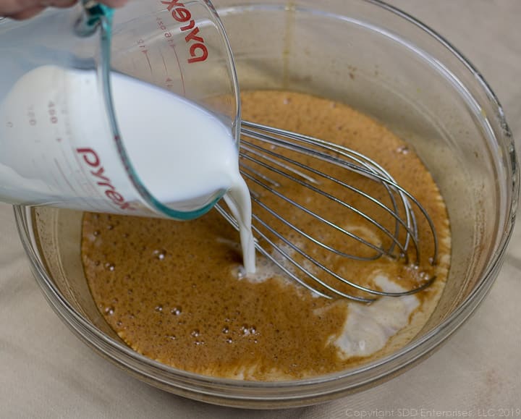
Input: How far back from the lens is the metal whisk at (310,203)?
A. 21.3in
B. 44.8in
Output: A.
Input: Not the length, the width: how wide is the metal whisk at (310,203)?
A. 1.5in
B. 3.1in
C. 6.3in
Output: B.
